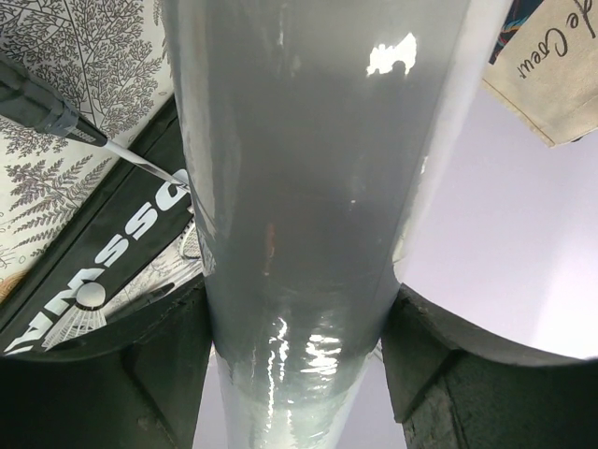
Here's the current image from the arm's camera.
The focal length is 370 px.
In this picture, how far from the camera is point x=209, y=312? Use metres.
approx. 0.121 metres
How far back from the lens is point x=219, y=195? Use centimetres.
approx. 8.3 centimetres
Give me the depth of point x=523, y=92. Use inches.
approx. 13.5 inches
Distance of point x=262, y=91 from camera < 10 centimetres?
yes
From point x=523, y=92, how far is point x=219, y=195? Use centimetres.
approx. 36.9 centimetres
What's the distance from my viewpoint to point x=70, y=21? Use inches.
approx. 7.0 inches
